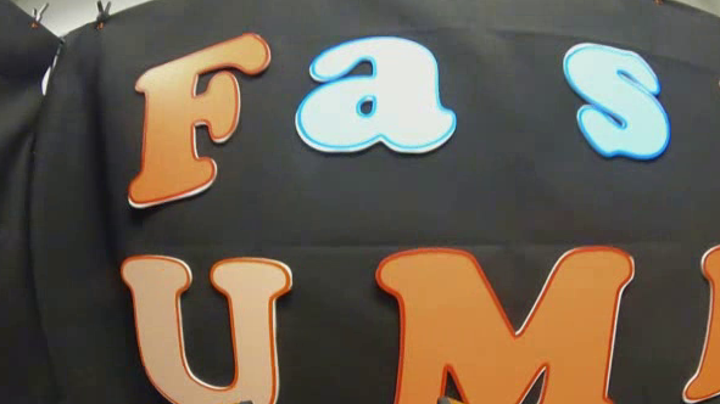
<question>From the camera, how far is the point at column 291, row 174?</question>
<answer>55.1 centimeters</answer>
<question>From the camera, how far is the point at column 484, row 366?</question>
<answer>44.4 centimeters</answer>
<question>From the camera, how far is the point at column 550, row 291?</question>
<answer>45.7 centimeters</answer>
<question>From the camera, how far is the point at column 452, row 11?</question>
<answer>59.2 centimeters</answer>
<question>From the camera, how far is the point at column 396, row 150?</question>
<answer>53.9 centimeters</answer>
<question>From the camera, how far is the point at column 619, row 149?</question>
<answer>49.5 centimeters</answer>
